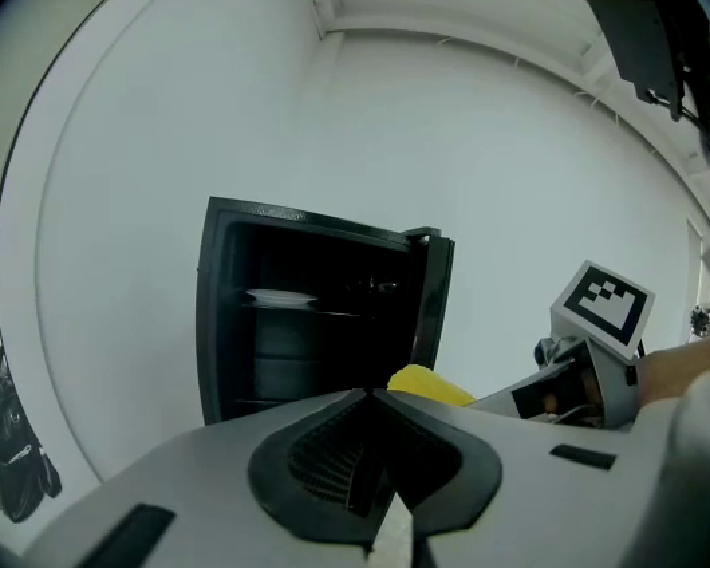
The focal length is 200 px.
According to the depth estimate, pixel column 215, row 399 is 27.5 centimetres from the camera.
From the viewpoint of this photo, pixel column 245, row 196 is 81.1 centimetres away.
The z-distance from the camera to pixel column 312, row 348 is 61.1 centimetres.
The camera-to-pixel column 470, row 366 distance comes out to 93.5 centimetres.
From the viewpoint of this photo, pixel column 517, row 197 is 86.7 centimetres away.
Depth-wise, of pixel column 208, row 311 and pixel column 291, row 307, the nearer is pixel column 208, row 311.
